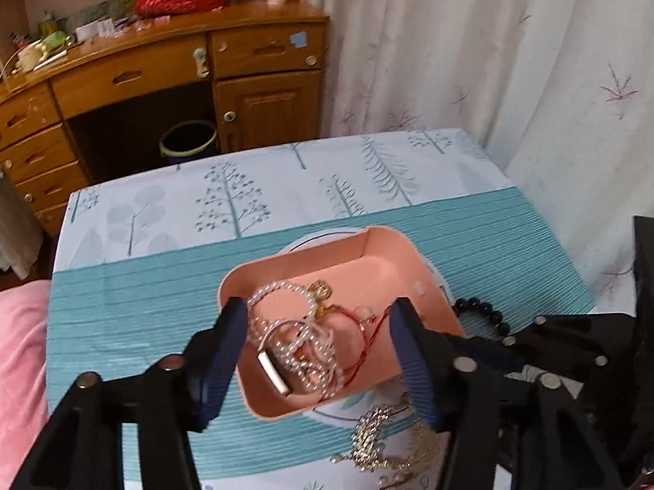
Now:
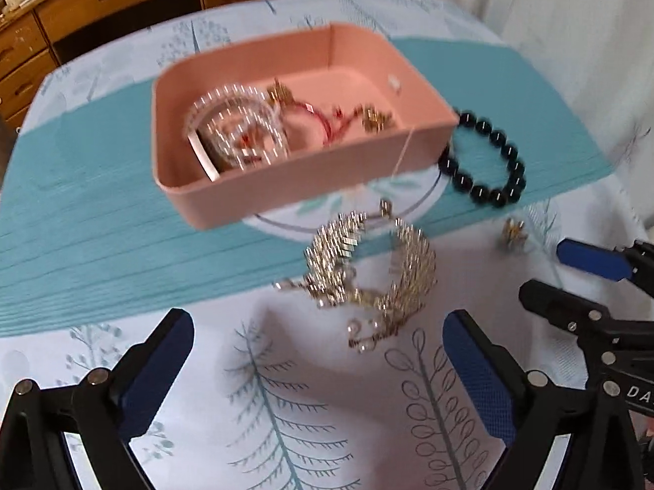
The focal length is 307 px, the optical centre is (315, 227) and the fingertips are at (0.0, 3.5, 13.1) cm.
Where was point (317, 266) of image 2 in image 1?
[360, 446]
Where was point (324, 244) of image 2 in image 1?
[364, 431]
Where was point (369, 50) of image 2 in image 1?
[398, 250]
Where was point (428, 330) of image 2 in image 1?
[430, 476]
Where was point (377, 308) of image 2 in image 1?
[399, 470]
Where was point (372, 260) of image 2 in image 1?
[396, 436]
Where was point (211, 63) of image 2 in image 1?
[264, 266]
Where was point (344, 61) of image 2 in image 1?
[375, 252]
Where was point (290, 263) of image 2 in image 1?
[340, 444]
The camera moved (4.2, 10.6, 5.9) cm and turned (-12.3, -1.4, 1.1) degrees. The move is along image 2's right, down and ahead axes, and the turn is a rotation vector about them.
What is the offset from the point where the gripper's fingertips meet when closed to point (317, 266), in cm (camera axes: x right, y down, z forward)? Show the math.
In image 1: (360, 446)
Lens distortion: too large to triangulate
Estimated depth: about 16.7 cm
Right of the camera = (x - centre x) * depth / focal length = (317 - 315) * 16.7 / 307 = 0.1 cm
Down from the camera = (y - centre y) * depth / focal length = (266 - 227) * 16.7 / 307 = 2.1 cm
Offset = (right, down, depth) - fingertips = (0.1, 2.1, 16.7) - (0.0, 3.5, 13.1) = (0.1, -1.4, 3.6) cm
Would the fingertips close on that exact spot? no
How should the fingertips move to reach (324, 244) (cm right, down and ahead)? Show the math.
In image 1: (364, 431)
Lens distortion: too large to triangulate
Estimated depth: about 17.4 cm
Right of the camera = (x - centre x) * depth / focal length = (324 - 315) * 17.4 / 307 = 0.5 cm
Down from the camera = (y - centre y) * depth / focal length = (244 - 227) * 17.4 / 307 = 1.0 cm
Offset = (right, down, depth) - fingertips = (0.5, 1.0, 17.4) - (0.0, 3.5, 13.1) = (0.5, -2.5, 4.3) cm
Would the fingertips close on that exact spot? no
